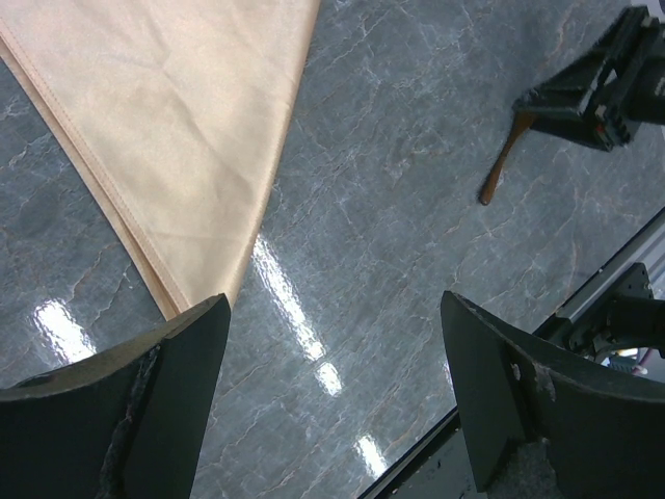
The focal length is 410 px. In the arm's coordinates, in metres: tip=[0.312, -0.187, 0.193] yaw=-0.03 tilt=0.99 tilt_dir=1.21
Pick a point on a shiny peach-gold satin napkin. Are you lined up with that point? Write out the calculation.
Shiny peach-gold satin napkin: at (164, 98)
Spot straight below the gripper: (231, 282)
Offset right in the image ~ -0.049 m
Offset up in the image ~ 0.133 m
Image right, in the arm's axes = (cos(yaw), sin(yaw)) = (cos(-0.03), sin(-0.03)) = (1.000, -0.030)
Image up, in the arm's axes = (-sin(yaw), cos(yaw)) = (0.030, 1.000)
Move = offset right * image right + offset up * image up = -0.049 * (1.000, -0.030) + 0.133 * (0.030, 1.000) = (-0.045, 0.134) m
New position = tip + move = (0.312, -0.187) + (-0.045, 0.134) = (0.267, -0.053) m
Length of the move = sqrt((-0.045)**2 + 0.134**2) = 0.141 m
Lined up (within 0.02 m)? 0.141 >= 0.02, so no
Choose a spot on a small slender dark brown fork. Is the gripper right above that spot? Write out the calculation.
Small slender dark brown fork: at (523, 122)
Spot straight below the gripper: (231, 282)
Offset right in the image ~ 0.328 m
Offset up in the image ~ 0.176 m
Image right, in the arm's axes = (cos(yaw), sin(yaw)) = (cos(-0.03), sin(-0.03)) = (1.000, -0.030)
Image up, in the arm's axes = (-sin(yaw), cos(yaw)) = (0.030, 1.000)
Move = offset right * image right + offset up * image up = 0.328 * (1.000, -0.030) + 0.176 * (0.030, 1.000) = (0.333, 0.166) m
New position = tip + move = (0.312, -0.187) + (0.333, 0.166) = (0.645, -0.021) m
Length of the move = sqrt(0.333**2 + 0.166**2) = 0.372 m
Lined up (within 0.02 m)? 0.372 >= 0.02, so no
